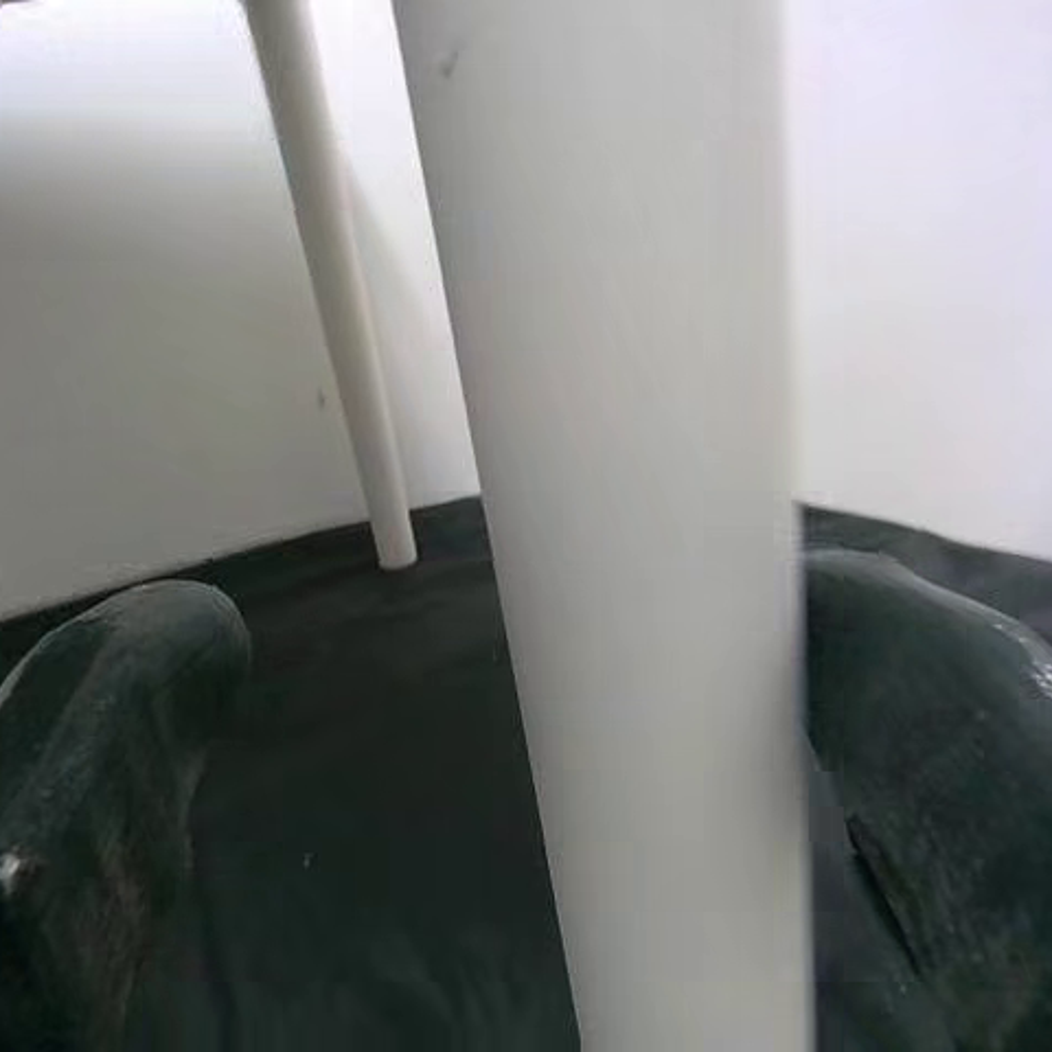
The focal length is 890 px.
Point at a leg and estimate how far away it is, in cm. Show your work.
Position in the image: (630, 437)
Opposite edges: (490, 529), (799, 519)
Span in pixels = √((799 - 490)² + (529 - 519)²) = 309 px
True span ≈ 3.1 cm
Distance = focal length · true span / span in pixels = 890 · 3.1 / 309 = 8.9 cm
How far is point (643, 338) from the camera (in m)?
0.079
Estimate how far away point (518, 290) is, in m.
0.076
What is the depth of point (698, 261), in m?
0.077
